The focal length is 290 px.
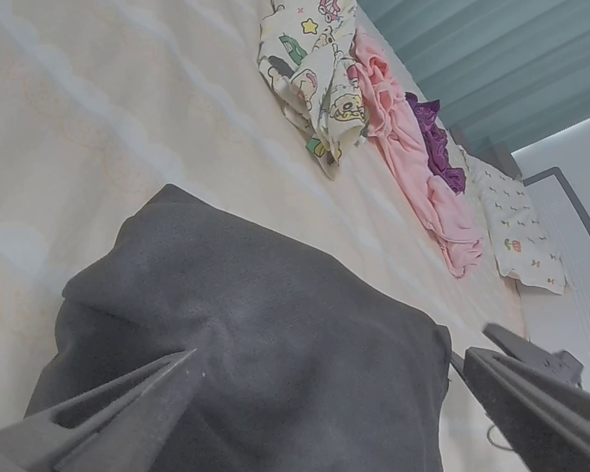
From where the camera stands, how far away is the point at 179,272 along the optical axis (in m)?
0.117

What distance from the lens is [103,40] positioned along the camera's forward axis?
0.436ft

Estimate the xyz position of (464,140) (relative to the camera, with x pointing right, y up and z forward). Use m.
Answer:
(1.001, 0.562, 1.471)

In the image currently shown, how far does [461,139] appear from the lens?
1.452m

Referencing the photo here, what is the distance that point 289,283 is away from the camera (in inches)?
5.94

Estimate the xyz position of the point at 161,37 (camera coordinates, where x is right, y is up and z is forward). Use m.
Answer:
(-0.096, 0.134, 0.164)

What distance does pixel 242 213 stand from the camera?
0.176m

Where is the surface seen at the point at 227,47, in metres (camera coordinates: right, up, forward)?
(-0.060, 0.157, 0.213)

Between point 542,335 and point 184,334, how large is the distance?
50.27 inches

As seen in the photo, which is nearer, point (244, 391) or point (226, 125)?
point (244, 391)

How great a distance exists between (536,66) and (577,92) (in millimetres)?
334

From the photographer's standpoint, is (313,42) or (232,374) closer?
(232,374)

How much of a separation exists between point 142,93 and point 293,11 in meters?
0.235

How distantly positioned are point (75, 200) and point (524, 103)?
1932 millimetres

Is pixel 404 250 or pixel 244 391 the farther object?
pixel 404 250

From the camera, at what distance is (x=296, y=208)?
214 millimetres

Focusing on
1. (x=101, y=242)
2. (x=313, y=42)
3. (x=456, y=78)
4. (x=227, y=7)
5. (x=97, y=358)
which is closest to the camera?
(x=97, y=358)

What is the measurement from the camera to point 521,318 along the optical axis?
2.974ft

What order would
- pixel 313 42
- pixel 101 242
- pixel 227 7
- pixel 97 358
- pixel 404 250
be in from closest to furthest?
pixel 97 358
pixel 101 242
pixel 227 7
pixel 313 42
pixel 404 250

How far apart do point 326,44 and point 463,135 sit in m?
1.638

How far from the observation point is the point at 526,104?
1224mm

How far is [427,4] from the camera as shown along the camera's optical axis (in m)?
1.019

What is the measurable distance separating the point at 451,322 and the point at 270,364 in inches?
13.33
